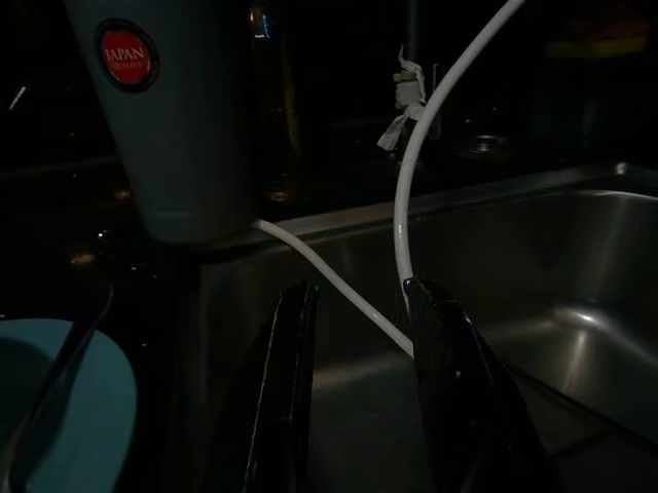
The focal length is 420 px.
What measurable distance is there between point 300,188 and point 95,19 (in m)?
0.215

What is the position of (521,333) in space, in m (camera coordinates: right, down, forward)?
(0.229, 0.113, 0.507)

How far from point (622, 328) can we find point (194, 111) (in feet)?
1.666

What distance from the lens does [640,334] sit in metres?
0.468

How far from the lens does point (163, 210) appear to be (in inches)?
13.23

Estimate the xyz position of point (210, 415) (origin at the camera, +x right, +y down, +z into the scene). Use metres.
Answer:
(-0.073, 0.105, 0.250)

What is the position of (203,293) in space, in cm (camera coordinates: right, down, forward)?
(-10.6, 4.4, 34.4)

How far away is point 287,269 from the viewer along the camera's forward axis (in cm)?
40.3

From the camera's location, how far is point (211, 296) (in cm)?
34.7

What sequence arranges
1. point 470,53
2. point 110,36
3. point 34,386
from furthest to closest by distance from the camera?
point 470,53 → point 110,36 → point 34,386

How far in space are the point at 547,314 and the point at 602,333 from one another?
0.203 feet

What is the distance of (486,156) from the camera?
0.480 meters

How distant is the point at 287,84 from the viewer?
14.90 inches

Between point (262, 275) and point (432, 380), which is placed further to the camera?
point (262, 275)

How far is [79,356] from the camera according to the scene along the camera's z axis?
0.750 ft

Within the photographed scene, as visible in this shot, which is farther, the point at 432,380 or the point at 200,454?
the point at 200,454

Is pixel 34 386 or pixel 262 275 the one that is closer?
pixel 34 386

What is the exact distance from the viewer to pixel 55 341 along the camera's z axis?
0.239 metres

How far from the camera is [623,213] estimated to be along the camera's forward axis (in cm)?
45.7

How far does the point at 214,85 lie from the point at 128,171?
0.098 m

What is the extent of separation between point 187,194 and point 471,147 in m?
0.329

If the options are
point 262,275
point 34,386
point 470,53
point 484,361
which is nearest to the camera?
point 484,361

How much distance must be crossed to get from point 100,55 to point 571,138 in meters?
0.480
